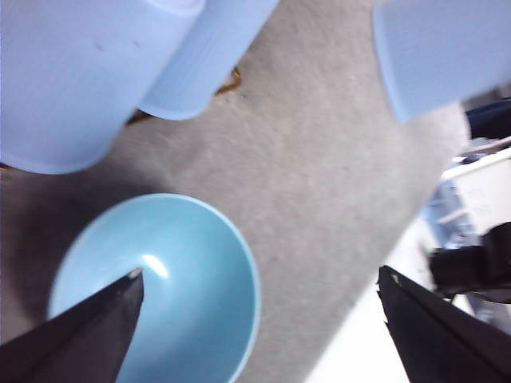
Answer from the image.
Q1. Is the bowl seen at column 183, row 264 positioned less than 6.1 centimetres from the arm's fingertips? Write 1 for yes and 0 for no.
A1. 0

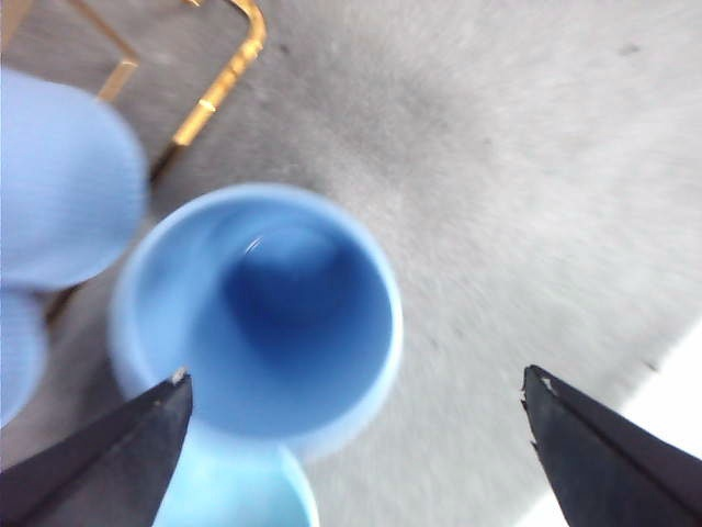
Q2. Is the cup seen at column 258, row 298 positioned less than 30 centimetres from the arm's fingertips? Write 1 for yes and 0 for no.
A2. 1

